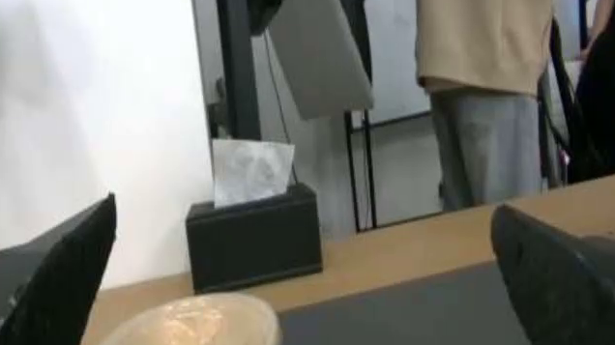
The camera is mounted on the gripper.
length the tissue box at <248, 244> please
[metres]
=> 0.196 meters
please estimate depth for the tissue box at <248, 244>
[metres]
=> 0.705 meters
